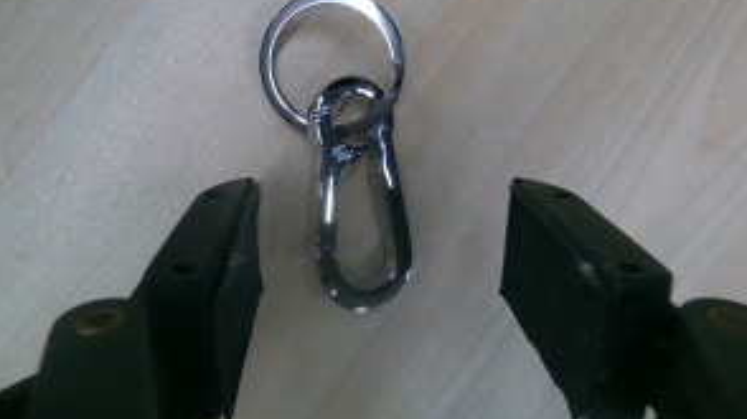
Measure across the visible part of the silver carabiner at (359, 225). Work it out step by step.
Physical size ≈ 5.0 cm
Edge pixels: (339, 79), (371, 308)
Size in pixels = sqrt((371 - 339)^2 + (308 - 79)^2) = 231 px
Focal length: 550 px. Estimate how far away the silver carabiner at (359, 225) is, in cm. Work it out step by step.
Distance = focal length * physical size / size in pixels = 550 * 5.0 / 231 = 11.9 cm
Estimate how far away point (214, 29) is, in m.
0.12
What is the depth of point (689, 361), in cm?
6.3
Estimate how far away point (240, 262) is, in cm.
8.3
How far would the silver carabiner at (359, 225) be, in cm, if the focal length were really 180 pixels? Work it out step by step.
Distance = focal length * physical size / size in pixels = 180 * 5.0 / 231 = 3.9 cm
